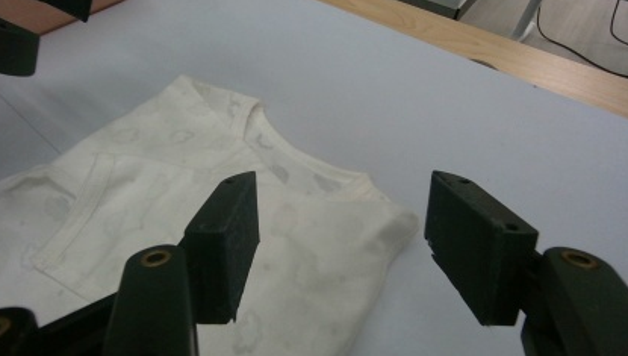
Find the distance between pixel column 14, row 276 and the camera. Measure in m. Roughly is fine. Estimated at 0.18 m.
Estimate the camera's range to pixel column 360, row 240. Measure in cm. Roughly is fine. Roughly 19 cm.
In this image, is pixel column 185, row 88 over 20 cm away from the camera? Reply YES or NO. YES
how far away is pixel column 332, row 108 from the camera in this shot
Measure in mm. Approximately 268 mm.
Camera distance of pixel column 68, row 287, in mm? 178 mm, roughly.
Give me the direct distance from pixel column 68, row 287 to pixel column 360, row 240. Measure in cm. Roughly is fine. It's about 16 cm.
